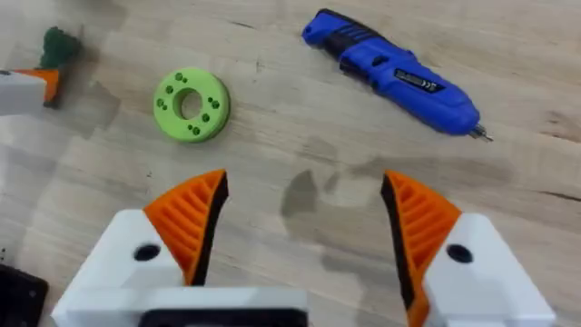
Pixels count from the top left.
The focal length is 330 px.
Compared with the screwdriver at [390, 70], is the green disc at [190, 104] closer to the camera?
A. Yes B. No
B. No
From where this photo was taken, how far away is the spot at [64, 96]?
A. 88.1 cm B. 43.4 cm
B. 43.4 cm
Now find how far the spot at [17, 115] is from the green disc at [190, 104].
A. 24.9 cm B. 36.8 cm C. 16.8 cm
A. 24.9 cm
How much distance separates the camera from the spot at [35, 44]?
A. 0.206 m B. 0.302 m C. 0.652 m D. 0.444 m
D. 0.444 m
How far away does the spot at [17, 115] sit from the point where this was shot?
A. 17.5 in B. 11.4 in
A. 17.5 in
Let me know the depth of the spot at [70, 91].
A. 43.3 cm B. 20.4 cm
A. 43.3 cm
